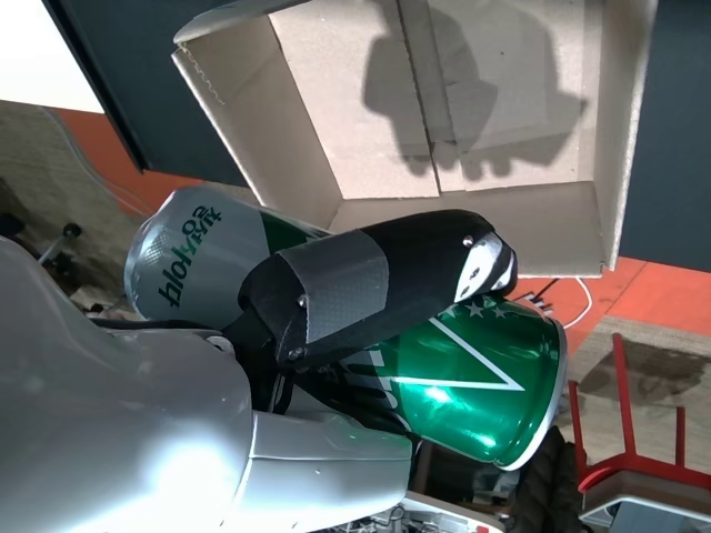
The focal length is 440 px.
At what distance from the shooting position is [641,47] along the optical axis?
0.574ft

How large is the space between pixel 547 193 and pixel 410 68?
0.142m

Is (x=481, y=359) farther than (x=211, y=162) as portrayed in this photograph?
No

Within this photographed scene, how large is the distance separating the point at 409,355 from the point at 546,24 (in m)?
0.228

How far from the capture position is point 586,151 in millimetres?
314

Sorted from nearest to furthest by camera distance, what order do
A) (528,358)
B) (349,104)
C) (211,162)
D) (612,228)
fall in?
(528,358) → (612,228) → (349,104) → (211,162)

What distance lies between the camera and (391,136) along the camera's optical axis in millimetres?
349

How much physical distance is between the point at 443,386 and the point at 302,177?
0.246m

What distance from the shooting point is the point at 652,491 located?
1494mm

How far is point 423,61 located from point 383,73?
0.098 ft

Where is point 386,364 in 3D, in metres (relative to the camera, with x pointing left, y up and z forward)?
(-0.009, -0.032, 0.147)

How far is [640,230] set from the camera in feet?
1.184

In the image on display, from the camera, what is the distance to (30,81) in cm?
41.8

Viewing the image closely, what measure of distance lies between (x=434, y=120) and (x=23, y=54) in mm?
376

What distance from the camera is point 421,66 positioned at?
29.8 cm

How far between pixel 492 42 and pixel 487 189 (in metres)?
0.121

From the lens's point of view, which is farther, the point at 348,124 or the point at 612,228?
the point at 348,124

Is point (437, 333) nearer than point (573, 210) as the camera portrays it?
Yes

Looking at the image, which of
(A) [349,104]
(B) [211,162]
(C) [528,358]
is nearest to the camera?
(C) [528,358]

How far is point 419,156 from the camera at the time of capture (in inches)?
14.10

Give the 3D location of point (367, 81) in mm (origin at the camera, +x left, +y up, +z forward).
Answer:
(-6, 137, 318)

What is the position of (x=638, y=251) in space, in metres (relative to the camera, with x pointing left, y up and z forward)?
(-0.245, 0.016, 0.381)

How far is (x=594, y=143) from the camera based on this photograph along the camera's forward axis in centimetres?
30.6
